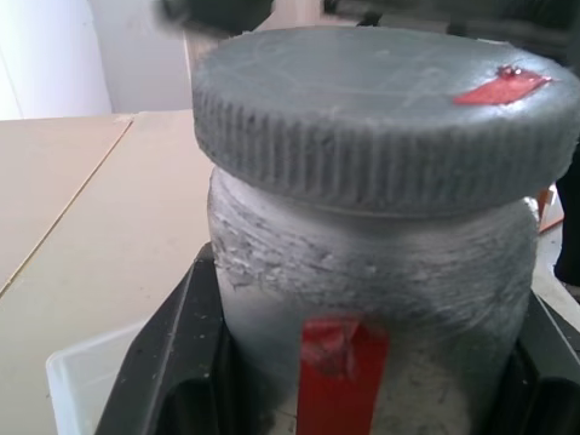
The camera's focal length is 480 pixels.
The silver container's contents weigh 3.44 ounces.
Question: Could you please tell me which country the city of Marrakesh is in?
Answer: Marrakesh is in Morocco.

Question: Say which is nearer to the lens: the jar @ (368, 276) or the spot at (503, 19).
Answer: Should be the jar @ (368, 276).

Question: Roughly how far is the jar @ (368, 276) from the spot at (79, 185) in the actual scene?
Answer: The distance is about 19.3 inches.

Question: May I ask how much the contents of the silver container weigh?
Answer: 3.44 ounces.

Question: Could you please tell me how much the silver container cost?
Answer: I can't tell its price from the photo.

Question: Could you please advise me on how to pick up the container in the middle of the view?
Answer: Grip it firmly around its sides below the ridged cap, keeping it upright in case the cap is loose.

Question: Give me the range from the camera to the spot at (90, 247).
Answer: 15.1 inches from the camera.

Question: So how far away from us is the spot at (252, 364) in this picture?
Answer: Around 2.5 inches.

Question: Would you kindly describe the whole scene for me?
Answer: A scuffed silver-grey container with a ridged cap and red tape marks fills much of the view, with black gripper parts around it. Behind it is a pale cream surface with a dark seam, and a translucent white item sits at the lower left. The background includes a bright white area and some blurred dark shapes.

